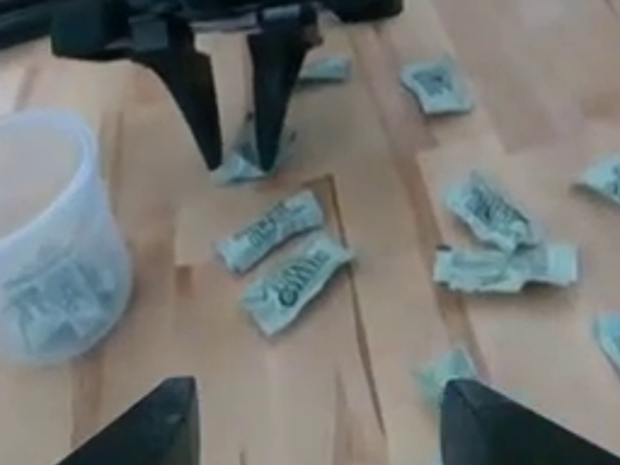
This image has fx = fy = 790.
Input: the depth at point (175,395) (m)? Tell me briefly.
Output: 0.098 m.
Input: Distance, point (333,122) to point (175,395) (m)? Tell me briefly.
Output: Roughly 0.372 m.
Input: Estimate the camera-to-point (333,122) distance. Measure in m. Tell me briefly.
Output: Its depth is about 0.459 m.
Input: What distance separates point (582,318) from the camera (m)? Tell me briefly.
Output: 0.318 m from the camera.
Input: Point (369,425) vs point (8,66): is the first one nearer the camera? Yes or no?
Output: yes
